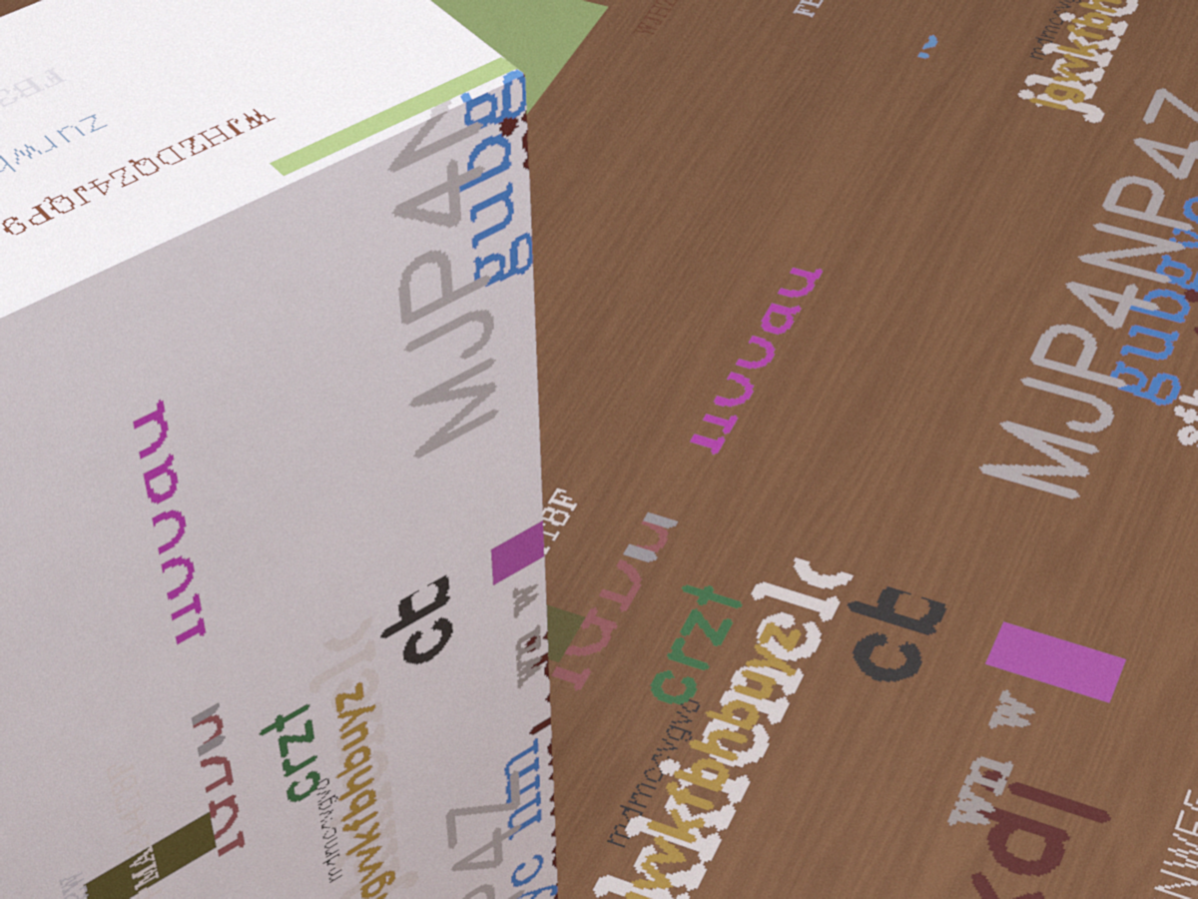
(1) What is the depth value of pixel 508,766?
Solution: 429 mm.
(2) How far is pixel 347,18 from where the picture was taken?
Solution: 343 mm.
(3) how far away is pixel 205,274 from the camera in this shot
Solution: 318 mm.
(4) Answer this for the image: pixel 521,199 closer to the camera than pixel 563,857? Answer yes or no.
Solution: Yes.
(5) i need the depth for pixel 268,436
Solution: 343 mm.
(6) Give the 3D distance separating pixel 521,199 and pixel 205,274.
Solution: 51 mm.
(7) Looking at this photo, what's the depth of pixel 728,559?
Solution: 663 mm.
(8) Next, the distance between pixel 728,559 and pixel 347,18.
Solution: 339 mm.
